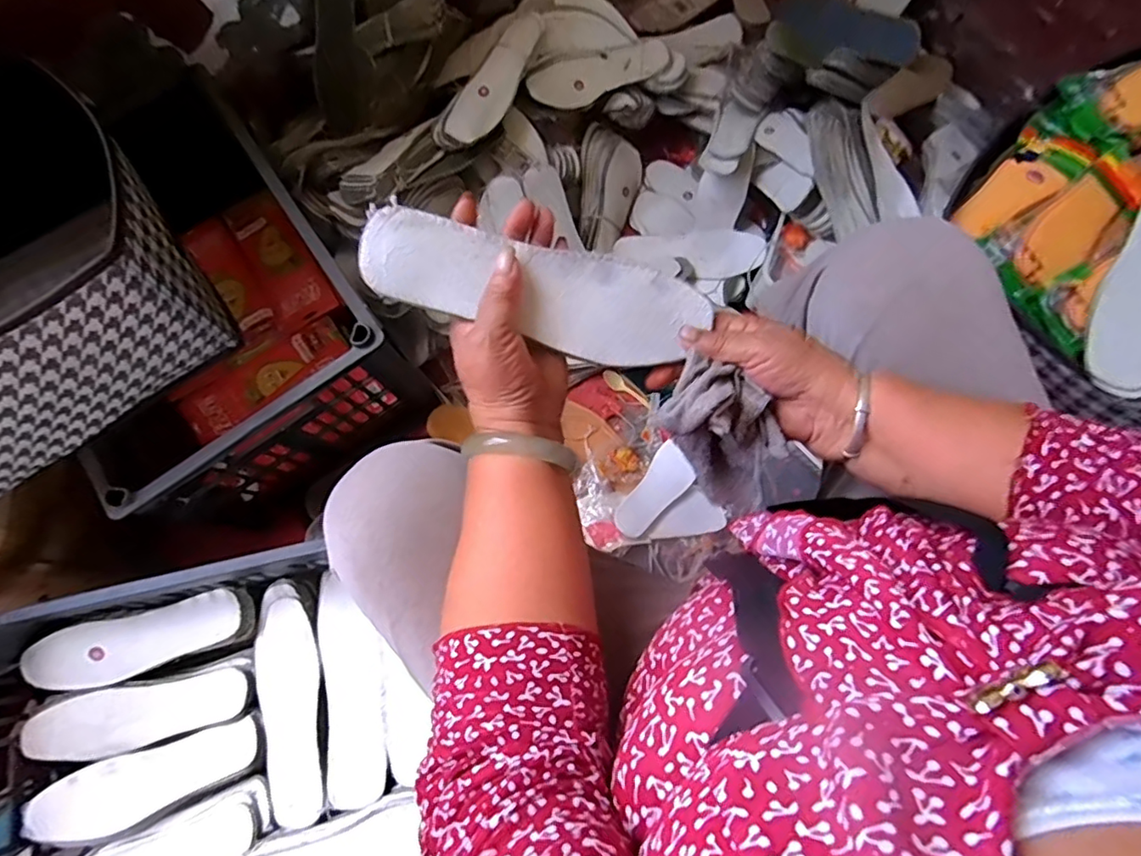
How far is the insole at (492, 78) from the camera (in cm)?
81.0
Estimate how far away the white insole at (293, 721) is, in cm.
61.7
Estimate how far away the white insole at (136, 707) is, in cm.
61.2
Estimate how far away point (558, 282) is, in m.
0.370
